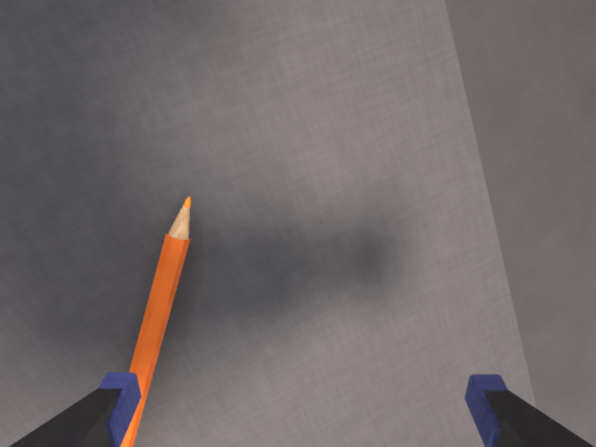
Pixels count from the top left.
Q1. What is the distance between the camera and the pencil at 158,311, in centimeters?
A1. 14.3

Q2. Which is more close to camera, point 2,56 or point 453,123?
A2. point 2,56

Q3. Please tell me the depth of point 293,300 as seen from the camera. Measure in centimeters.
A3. 16.4

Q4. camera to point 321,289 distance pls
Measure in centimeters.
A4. 16.6

